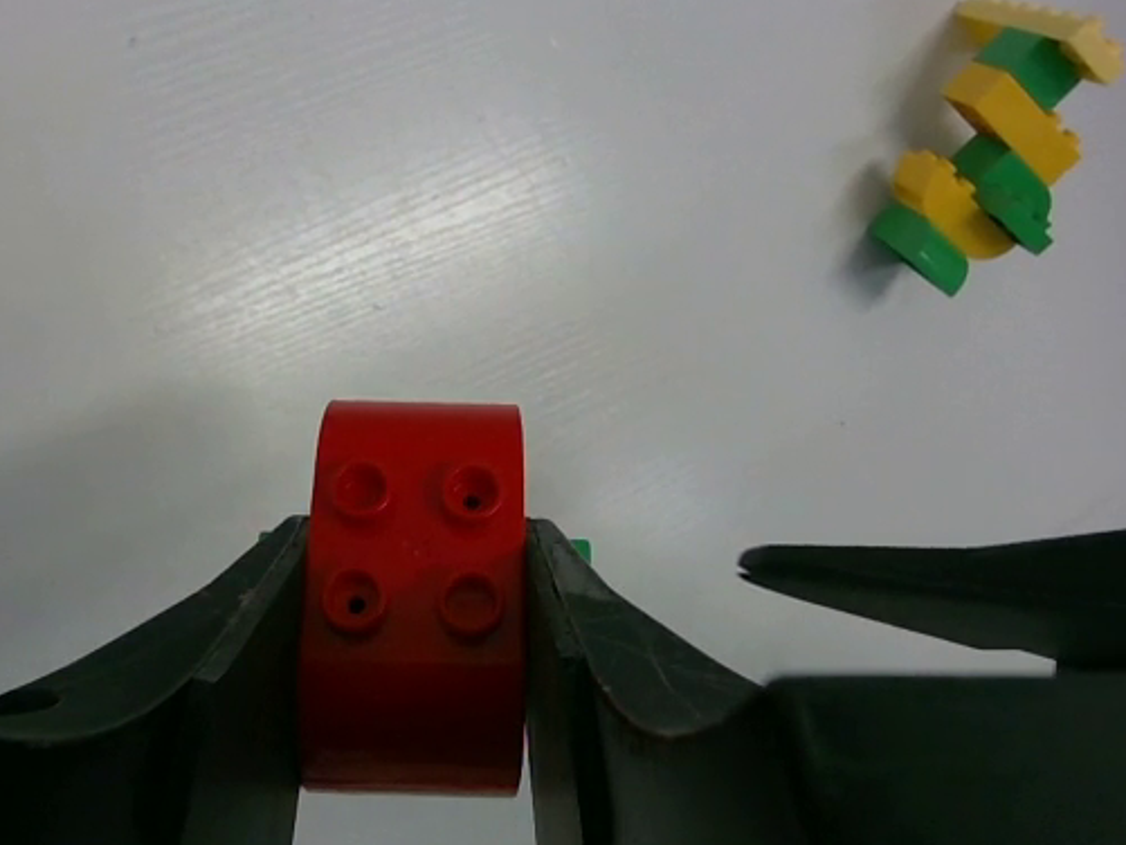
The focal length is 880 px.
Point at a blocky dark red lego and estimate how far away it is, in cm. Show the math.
Location: (412, 632)
Opposite edges: (410, 789), (414, 405)
Apparent size = sqrt((414 - 410)^2 + (789 - 405)^2) = 384 px
Actual size ≈ 5.7 cm
Distance = focal length * actual size / apparent size = 880 * 5.7 / 384 = 13.1 cm
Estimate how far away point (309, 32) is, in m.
0.336
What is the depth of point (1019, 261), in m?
0.480
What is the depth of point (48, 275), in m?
0.313
